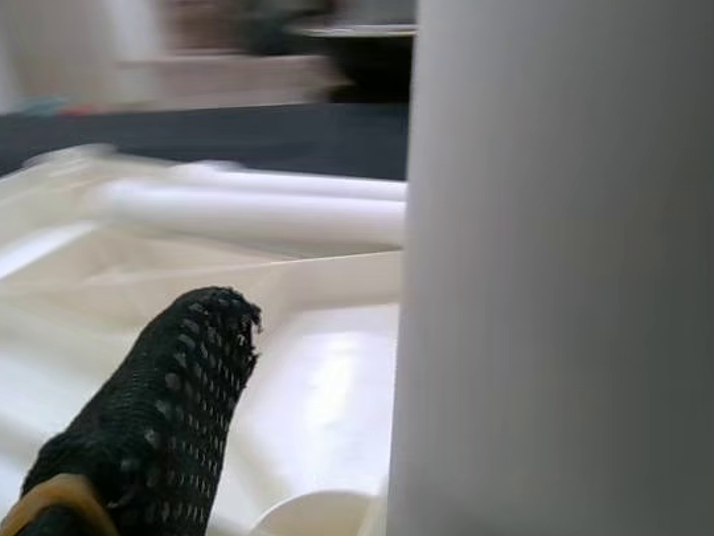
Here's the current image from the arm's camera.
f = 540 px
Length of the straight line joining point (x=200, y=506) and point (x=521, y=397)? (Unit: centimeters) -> The distance is about 4.5 cm.
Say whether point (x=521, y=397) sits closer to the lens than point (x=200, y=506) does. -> Yes
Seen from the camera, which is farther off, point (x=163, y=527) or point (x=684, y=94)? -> The farther one is point (x=163, y=527).
